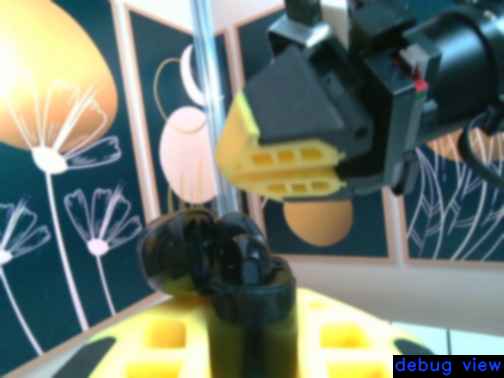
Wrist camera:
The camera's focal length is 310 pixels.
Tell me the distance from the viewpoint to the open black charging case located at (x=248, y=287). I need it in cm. 7.4 centimeters
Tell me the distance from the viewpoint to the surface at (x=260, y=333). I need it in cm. 7.2 centimeters
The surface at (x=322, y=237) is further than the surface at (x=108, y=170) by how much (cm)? 17.9 centimeters
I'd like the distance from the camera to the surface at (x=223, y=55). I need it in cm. 84.0 centimeters
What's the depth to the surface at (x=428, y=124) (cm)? 13.6 centimeters
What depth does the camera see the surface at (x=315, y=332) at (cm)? 7.6 centimeters
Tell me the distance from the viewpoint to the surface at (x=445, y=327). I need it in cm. 65.1 centimeters
